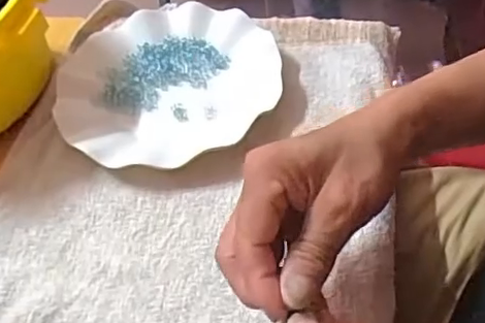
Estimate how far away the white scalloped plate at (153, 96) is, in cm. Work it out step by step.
Edges: (54, 86), (282, 86)
Real span ~ 19.8 cm
Span in the image = 282 - 54 = 228 px
Focal length ~ 590 px
Distance = focal length * real span / span in the image = 590 * 19.8 / 228 = 51.2 cm
